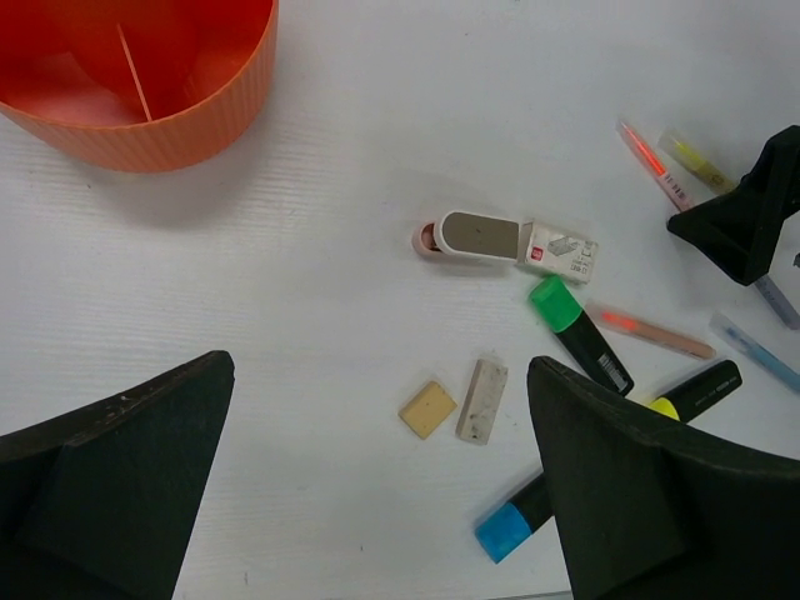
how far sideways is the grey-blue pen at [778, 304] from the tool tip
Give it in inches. That's 12.5 in right.
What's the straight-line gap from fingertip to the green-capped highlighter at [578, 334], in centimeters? I'd put it at 23.2 cm.
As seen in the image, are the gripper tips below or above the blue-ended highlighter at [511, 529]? The gripper tips appear above the blue-ended highlighter at [511, 529] in the image.
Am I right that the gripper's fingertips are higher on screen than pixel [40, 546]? Yes.
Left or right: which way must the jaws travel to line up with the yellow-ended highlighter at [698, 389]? I'd say right.
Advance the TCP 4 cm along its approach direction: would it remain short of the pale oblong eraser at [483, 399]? Yes
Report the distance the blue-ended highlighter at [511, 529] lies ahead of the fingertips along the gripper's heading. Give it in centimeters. 1.0 cm along the approach axis.
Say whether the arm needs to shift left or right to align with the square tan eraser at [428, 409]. Pretty sure it's right.
